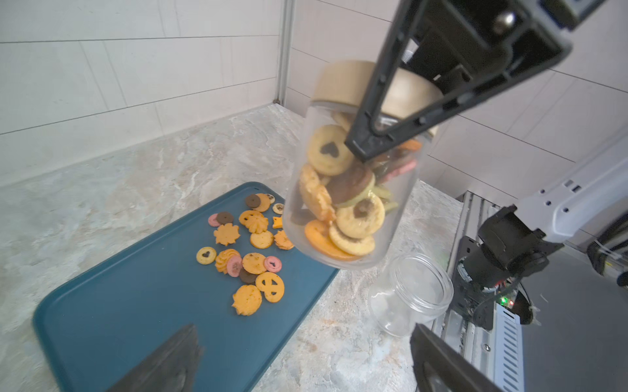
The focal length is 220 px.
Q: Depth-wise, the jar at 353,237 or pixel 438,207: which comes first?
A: The jar at 353,237
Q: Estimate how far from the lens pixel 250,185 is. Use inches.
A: About 19.1 inches
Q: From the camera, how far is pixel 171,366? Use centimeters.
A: About 7.8 centimeters
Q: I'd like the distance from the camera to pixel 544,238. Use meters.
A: About 0.305 meters
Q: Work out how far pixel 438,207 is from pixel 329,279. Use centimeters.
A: About 38.3 centimeters
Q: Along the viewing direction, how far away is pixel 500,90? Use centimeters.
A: About 9.8 centimeters
